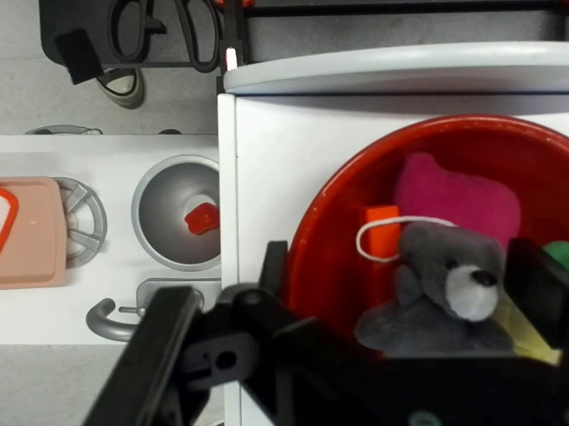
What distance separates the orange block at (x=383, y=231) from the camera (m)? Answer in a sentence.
The camera sees the orange block at (x=383, y=231) at a depth of 0.187 metres.
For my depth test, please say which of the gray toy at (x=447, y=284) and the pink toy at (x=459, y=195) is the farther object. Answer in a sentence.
Ranking the gray toy at (x=447, y=284) and the pink toy at (x=459, y=195) by depth, the farther comes out as the pink toy.
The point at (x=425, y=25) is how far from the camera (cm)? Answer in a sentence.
The camera is separated from the point at (x=425, y=25) by 33.8 centimetres.
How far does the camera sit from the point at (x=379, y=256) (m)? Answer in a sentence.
The range from the camera to the point at (x=379, y=256) is 0.187 metres.
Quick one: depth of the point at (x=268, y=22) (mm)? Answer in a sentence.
The estimated depth of the point at (x=268, y=22) from the camera is 349 millimetres.
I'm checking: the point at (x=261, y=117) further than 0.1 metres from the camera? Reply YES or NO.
YES
